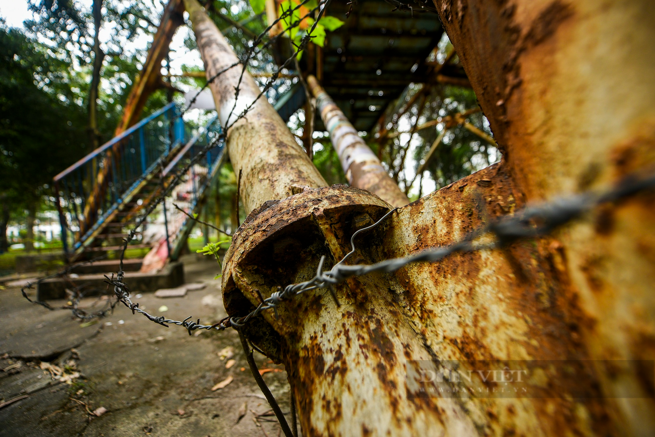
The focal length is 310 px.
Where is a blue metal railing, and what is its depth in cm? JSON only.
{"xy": [113, 173], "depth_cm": 369.3}
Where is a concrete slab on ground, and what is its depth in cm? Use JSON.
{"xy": [101, 286], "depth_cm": 293.2}
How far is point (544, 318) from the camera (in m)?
0.740
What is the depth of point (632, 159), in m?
0.611
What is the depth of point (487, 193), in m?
0.830
